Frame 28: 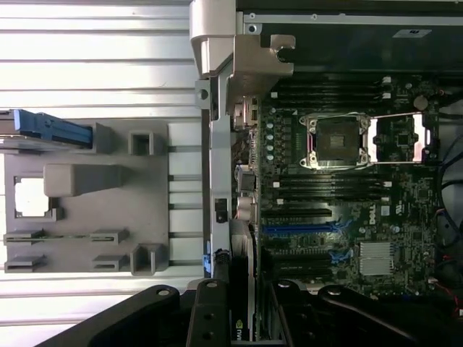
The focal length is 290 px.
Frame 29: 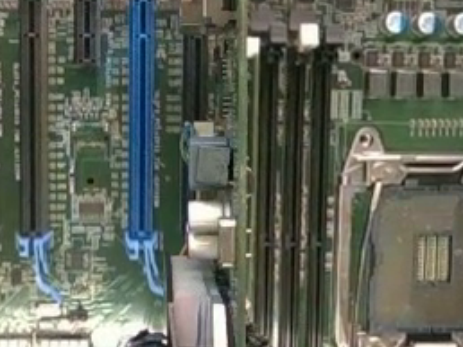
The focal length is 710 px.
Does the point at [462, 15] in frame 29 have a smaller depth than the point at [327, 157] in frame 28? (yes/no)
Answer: Yes
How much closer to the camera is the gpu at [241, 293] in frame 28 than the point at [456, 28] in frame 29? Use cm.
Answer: 14.0 cm
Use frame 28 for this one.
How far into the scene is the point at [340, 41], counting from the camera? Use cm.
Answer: 27.1 cm
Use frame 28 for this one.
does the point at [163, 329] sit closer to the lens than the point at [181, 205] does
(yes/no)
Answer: Yes
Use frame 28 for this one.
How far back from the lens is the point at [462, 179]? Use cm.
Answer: 40.1 cm
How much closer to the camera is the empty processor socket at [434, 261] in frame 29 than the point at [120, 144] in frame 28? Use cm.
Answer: 9.6 cm
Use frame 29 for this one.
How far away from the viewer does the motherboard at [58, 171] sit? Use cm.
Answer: 26.8 cm
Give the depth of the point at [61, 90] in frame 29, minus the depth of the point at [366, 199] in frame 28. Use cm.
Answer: -11.6 cm
